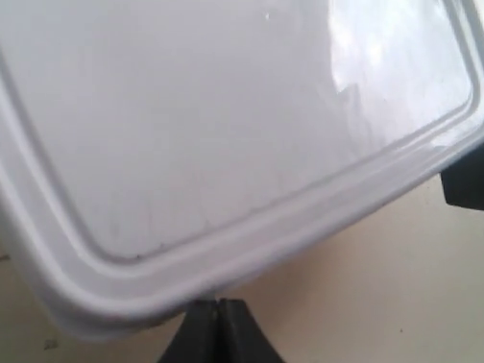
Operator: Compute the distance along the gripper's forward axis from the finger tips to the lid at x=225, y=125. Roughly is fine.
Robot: ~5 cm
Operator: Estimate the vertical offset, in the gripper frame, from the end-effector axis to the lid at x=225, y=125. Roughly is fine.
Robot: Up: 4 cm
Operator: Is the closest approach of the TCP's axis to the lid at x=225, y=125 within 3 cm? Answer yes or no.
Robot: No
